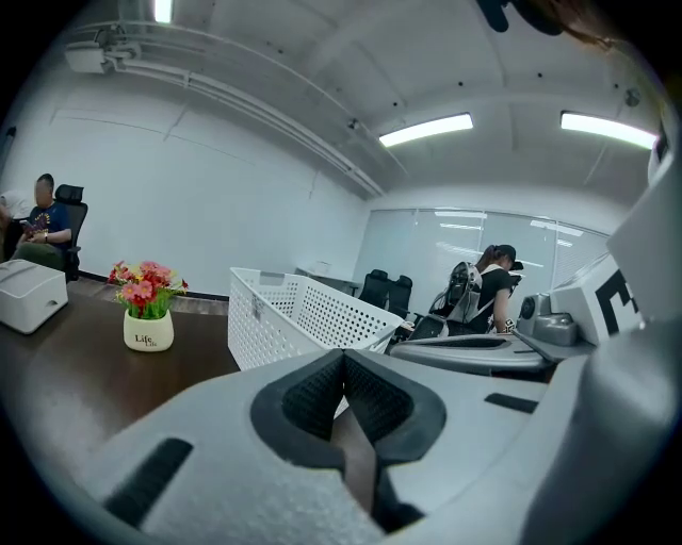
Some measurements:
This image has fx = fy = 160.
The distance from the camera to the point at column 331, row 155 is 229.8cm.
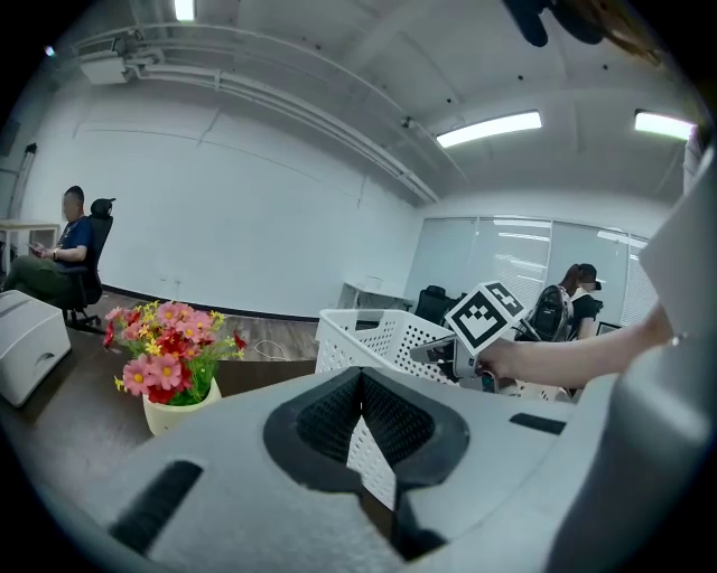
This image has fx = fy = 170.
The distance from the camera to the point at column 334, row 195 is 235.0cm.
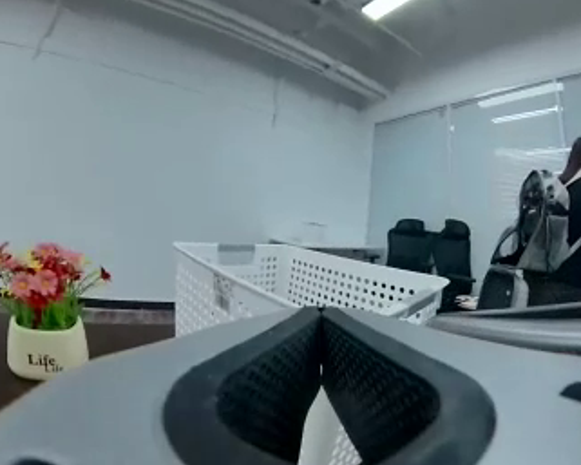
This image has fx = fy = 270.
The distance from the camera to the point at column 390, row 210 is 306.9cm.
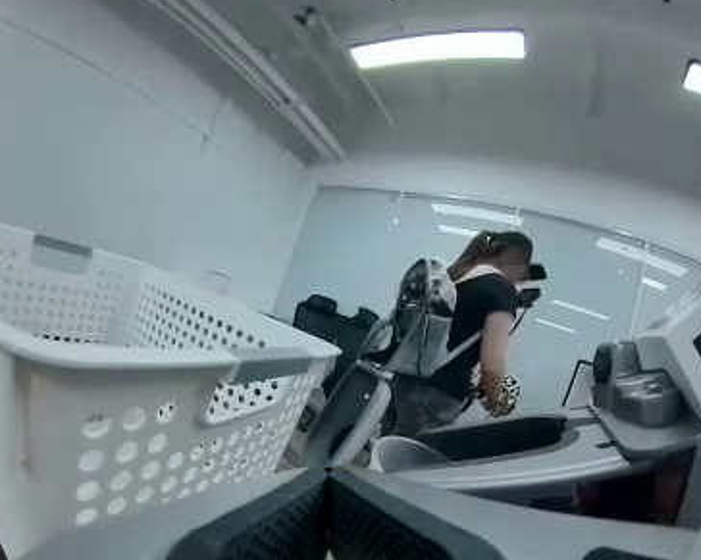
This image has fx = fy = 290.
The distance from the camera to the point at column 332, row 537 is 8.2cm.
